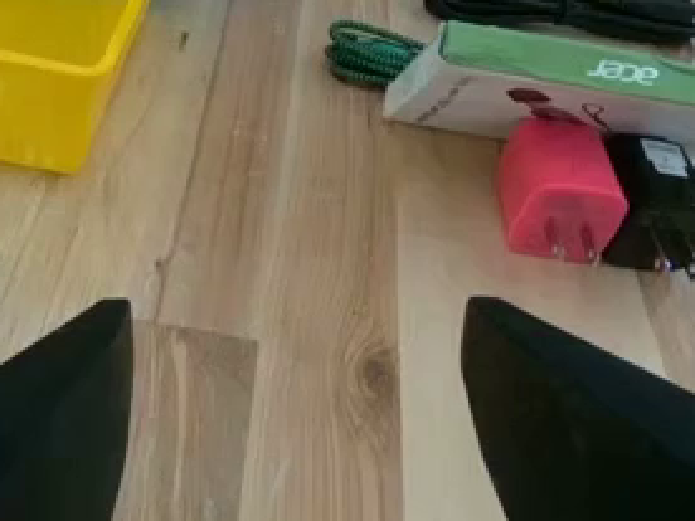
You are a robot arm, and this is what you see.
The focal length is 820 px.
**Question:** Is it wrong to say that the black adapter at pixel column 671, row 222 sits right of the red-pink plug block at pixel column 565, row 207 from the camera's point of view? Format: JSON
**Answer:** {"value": "no"}

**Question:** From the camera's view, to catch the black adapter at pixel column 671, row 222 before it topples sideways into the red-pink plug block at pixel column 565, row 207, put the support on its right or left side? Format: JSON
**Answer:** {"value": "left"}

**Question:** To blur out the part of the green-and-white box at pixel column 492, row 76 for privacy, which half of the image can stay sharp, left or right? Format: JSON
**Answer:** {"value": "left"}

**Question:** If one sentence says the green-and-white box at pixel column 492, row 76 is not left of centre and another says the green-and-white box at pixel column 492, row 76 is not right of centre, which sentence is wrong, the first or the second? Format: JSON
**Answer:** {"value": "the second"}

